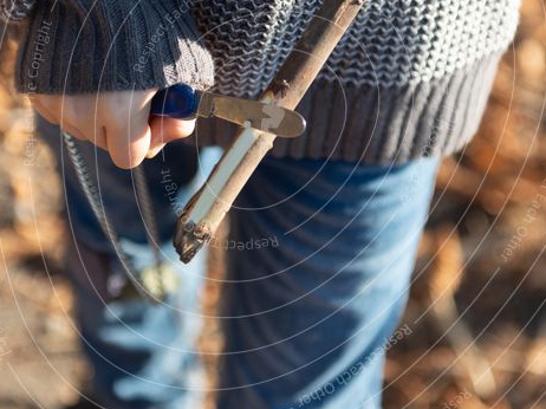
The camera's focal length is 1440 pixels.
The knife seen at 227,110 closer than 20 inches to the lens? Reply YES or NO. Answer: NO
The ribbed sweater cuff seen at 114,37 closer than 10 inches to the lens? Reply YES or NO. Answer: NO
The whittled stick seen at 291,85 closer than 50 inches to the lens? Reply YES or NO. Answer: YES
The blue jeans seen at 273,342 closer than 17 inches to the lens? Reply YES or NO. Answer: NO
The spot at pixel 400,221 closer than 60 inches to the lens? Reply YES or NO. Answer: YES
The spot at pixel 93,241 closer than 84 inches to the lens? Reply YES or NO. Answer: YES
